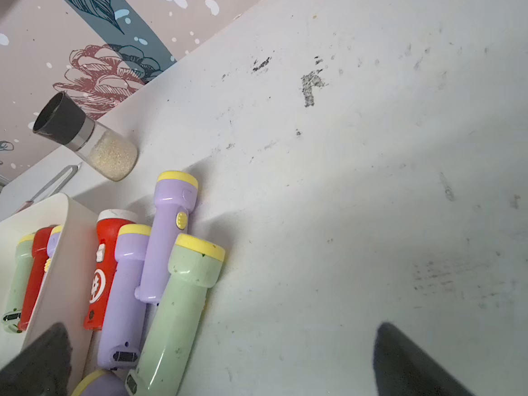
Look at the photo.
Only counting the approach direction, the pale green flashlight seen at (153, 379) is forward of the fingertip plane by 7.1 cm.
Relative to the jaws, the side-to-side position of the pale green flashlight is 5.1 cm left.
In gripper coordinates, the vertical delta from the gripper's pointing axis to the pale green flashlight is 14.3 cm down.
